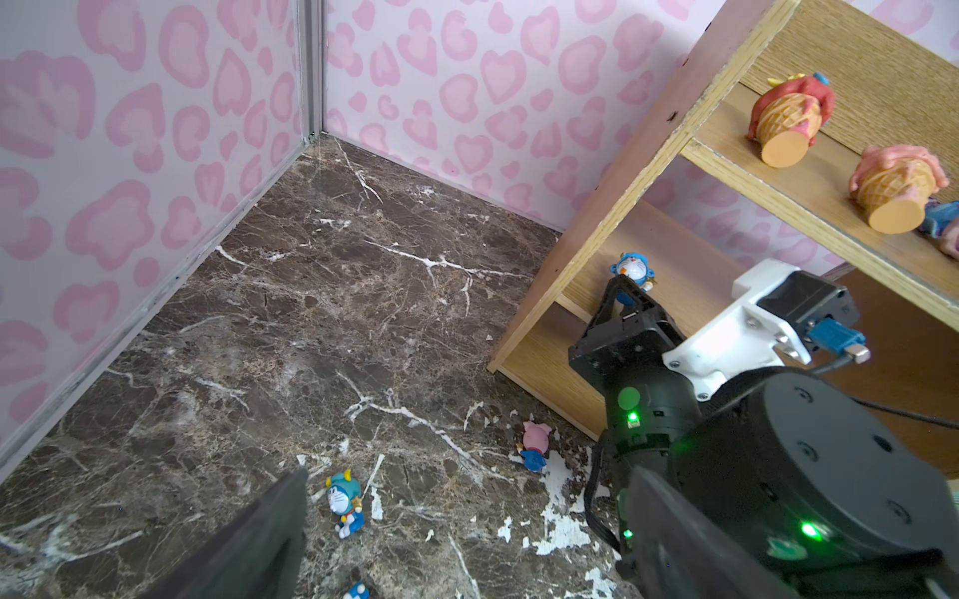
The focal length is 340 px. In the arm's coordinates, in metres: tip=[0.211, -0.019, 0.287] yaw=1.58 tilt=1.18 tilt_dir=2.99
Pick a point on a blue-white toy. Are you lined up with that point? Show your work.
Blue-white toy: at (344, 487)
Where the gripper would land, going straight down: (355, 556)
Error right in the image: about -0.022 m
Error up in the image: about 0.046 m
Image right, in the arm's axes = (cos(yaw), sin(yaw)) = (cos(1.58), sin(1.58)) = (-0.009, 1.000)
Image up, in the arm's axes = (-sin(yaw), cos(yaw)) = (-1.000, -0.009)
Move = error right * image right + error up * image up = -0.022 * (-0.009, 1.000) + 0.046 * (-1.000, -0.009) = (-0.046, -0.022) m
Target = tip + move = (0.211, -0.019) + (-0.046, -0.022) = (0.165, -0.041) m
Length of the move = sqrt((-0.046)^2 + (-0.022)^2) = 0.051 m
Lined up (within 0.02 m)? 0.051 >= 0.02, so no
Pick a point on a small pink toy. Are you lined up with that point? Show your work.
Small pink toy: at (534, 446)
Where the gripper would land, going straight down: (355, 556)
Error right in the image: about 0.178 m
Error up in the image: about 0.098 m
Image right, in the arm's axes = (cos(yaw), sin(yaw)) = (cos(1.58), sin(1.58)) = (-0.009, 1.000)
Image up, in the arm's axes = (-sin(yaw), cos(yaw)) = (-1.000, -0.009)
Move = error right * image right + error up * image up = 0.178 * (-0.009, 1.000) + 0.098 * (-1.000, -0.009) = (-0.100, 0.177) m
Target = tip + move = (0.211, -0.019) + (-0.100, 0.177) = (0.111, 0.158) m
Length of the move = sqrt((-0.100)^2 + 0.177^2) = 0.203 m
Lined up (within 0.02 m)? 0.203 >= 0.02, so no
